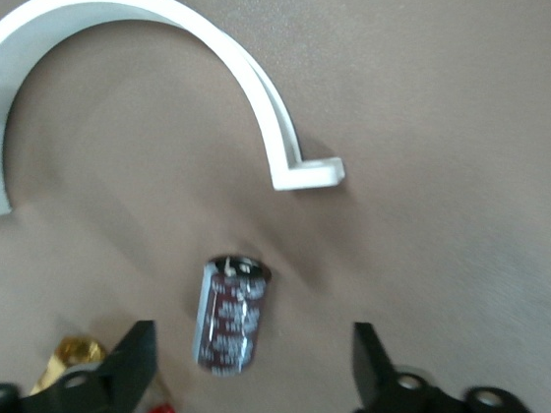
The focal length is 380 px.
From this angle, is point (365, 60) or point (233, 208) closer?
point (365, 60)

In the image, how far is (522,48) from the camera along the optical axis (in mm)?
149

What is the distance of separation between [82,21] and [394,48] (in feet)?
0.443

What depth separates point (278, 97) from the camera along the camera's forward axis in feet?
0.544

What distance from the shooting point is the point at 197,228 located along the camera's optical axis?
18.8 cm

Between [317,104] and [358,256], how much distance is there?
0.072 meters

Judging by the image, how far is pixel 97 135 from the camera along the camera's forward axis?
18.6 cm

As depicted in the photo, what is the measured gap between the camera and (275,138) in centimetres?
14.8

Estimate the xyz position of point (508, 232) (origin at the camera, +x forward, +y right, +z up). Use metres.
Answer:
(0.164, 0.101, -0.011)

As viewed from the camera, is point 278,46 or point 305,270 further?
point 305,270

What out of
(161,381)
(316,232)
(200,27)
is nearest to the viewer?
(200,27)

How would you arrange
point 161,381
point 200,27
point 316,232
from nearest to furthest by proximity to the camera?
point 200,27
point 316,232
point 161,381

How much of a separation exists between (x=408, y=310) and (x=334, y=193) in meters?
0.066

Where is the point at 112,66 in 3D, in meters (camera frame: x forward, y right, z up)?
(0.178, -0.076, 0.066)

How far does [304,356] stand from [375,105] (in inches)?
4.97

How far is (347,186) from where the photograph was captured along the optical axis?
0.562 feet

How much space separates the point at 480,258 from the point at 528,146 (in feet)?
0.169

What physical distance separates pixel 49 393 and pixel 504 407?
121 millimetres

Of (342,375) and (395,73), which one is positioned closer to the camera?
(395,73)

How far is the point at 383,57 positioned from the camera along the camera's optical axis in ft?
0.518

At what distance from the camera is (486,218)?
6.48 inches

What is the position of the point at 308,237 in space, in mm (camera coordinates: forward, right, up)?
(180, 16, -15)

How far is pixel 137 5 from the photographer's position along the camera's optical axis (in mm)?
153
